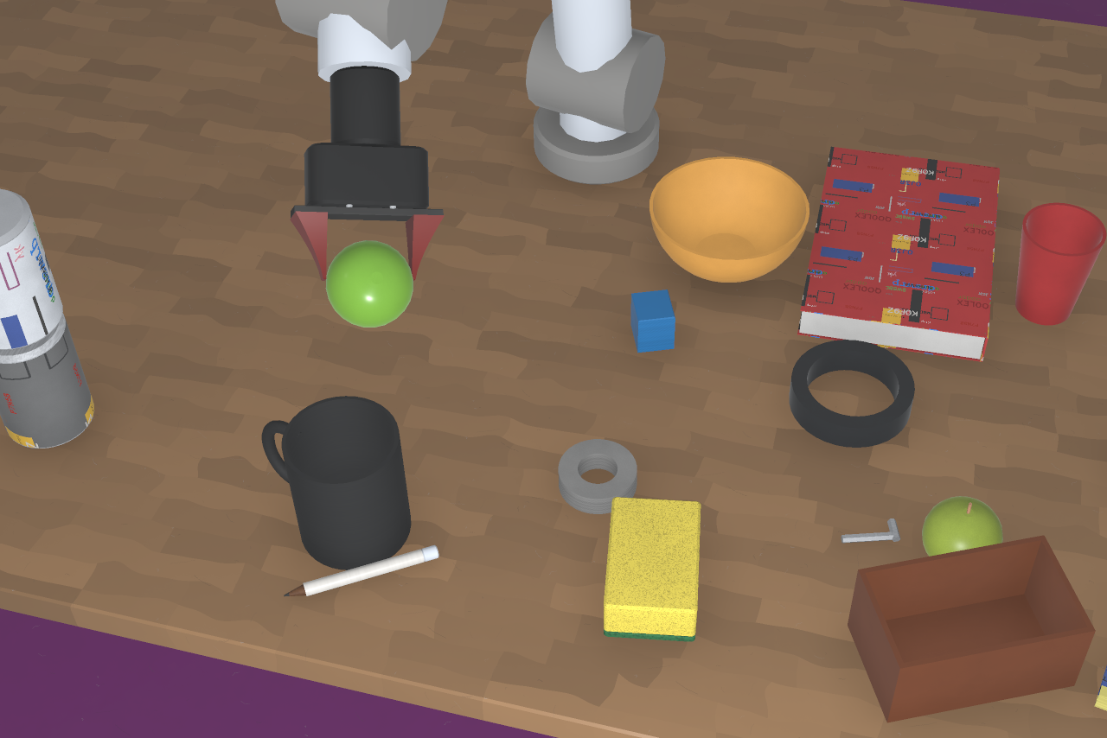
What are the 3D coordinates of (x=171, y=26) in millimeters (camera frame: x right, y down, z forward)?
(-422, -379, 1760)

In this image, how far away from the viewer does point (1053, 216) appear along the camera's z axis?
1384 mm

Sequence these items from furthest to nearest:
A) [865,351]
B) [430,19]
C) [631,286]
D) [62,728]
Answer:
[62,728] > [631,286] > [865,351] > [430,19]

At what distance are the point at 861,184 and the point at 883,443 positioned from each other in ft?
0.986

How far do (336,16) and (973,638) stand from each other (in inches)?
26.45

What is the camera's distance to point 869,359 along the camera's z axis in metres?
1.354

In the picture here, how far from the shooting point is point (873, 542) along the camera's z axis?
48.85 inches

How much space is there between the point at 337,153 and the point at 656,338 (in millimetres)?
332

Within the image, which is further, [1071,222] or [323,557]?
[1071,222]

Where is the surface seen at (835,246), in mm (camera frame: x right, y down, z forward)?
(254, -111, 1437)

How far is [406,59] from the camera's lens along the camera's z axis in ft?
4.086

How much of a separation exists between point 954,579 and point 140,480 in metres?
0.649

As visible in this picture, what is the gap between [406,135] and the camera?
5.296 feet

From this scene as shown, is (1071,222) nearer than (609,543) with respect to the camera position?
No

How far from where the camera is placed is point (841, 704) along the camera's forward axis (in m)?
1.140

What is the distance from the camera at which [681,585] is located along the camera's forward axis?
1.168m

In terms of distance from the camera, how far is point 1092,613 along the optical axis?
3.904 feet

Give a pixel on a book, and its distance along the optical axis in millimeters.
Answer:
[903,254], 1428 millimeters
